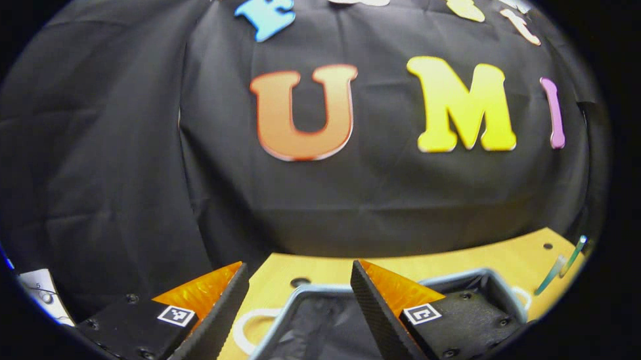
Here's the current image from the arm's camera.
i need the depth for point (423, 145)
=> About 0.467 m.
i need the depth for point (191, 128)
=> About 0.531 m.
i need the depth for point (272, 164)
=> About 0.542 m.
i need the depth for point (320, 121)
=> About 0.509 m.
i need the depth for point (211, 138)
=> About 0.532 m.
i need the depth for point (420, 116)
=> About 0.461 m.
